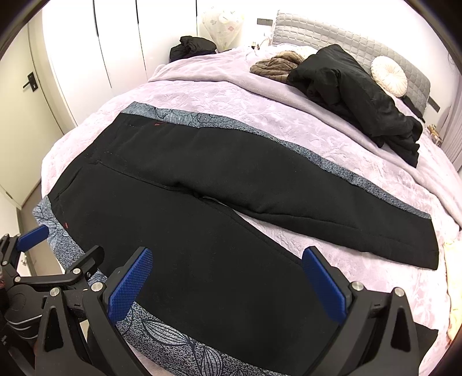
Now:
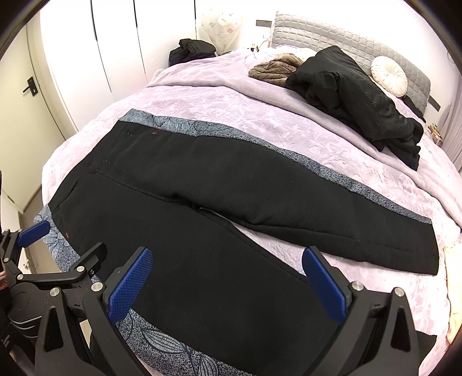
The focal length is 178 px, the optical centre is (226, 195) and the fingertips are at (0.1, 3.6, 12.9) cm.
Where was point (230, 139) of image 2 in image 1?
[233, 131]
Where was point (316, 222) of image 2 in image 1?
[319, 211]
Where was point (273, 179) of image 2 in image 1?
[276, 169]
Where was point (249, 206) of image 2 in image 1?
[253, 196]
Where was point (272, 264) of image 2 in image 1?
[276, 252]
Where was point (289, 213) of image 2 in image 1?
[292, 202]
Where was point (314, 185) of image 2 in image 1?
[316, 177]
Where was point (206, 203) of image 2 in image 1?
[208, 192]
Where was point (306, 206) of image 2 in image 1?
[309, 195]
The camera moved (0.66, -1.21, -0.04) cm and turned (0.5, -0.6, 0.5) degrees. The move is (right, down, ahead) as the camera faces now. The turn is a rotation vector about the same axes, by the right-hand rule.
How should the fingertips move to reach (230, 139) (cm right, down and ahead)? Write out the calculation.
Same point in image 1: (233, 131)
Lens distortion: small
Without the rotation = (233, 131) rotated by (-0.5, 0.6, -0.5) degrees = (234, 133)
Parallax in y = 133 - 139 = -6 px, too small to triangulate
Depth by eye ≈ 28.3 cm
Right of the camera ≈ 0.6 cm
Down from the camera ≈ -9.2 cm
Offset = (right, down, depth) - fingertips = (0.6, -9.2, 28.3) - (0.1, 3.6, 12.9) = (0.5, -12.8, 15.4) cm
If I closed now, would that point be between the fingertips? no
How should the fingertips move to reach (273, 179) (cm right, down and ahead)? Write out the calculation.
Same point in image 1: (276, 169)
Lens distortion: small
Without the rotation = (276, 169) rotated by (-0.5, 0.6, -0.5) degrees = (278, 170)
Parallax in y = 170 - 179 = -9 px, too small to triangulate
Depth by eye ≈ 23.6 cm
Right of the camera ≈ 6.4 cm
Down from the camera ≈ -2.3 cm
Offset = (right, down, depth) - fingertips = (6.4, -2.3, 23.6) - (0.1, 3.6, 12.9) = (6.3, -5.9, 10.7) cm
If I closed now, would that point be between the fingertips? no
